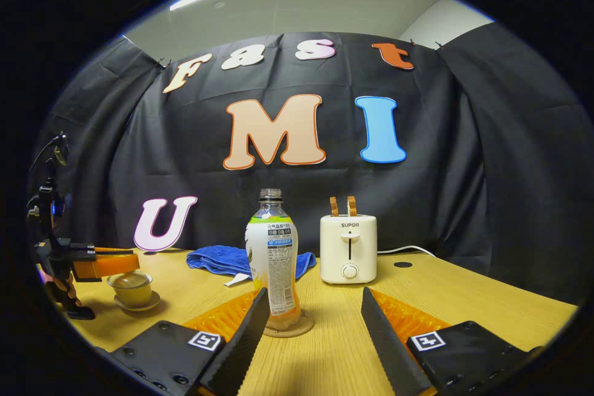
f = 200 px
Input: In this image, is the smooth white toaster narrower than 3 inches?
Output: no
Input: If you stretched a string from the smooth white toaster at (x=347, y=232) straight to the round cork coaster at (x=304, y=326), how long would it be?
Output: approximately 9.2 inches
Input: Identify whichever of the smooth white toaster and the bottle lies farther from the camera.
Output: the smooth white toaster
